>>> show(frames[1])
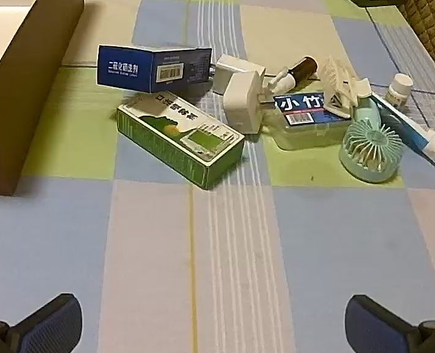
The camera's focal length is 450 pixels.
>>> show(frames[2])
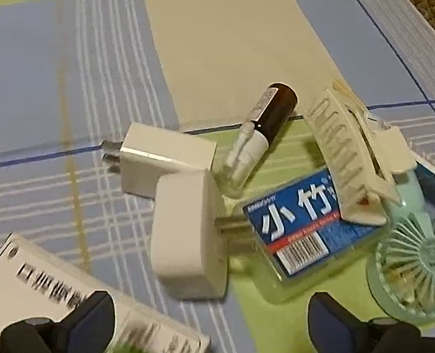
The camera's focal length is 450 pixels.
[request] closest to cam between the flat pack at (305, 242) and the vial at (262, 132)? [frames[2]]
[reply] The flat pack, it seems.
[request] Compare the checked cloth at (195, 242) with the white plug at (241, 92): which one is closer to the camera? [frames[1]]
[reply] The checked cloth.
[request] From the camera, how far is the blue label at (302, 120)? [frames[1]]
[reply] Around 17.7 in.
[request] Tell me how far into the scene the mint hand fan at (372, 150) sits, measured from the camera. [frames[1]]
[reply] That's 16.9 in.
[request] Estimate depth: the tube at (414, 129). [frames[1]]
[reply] Looks like 18.5 in.
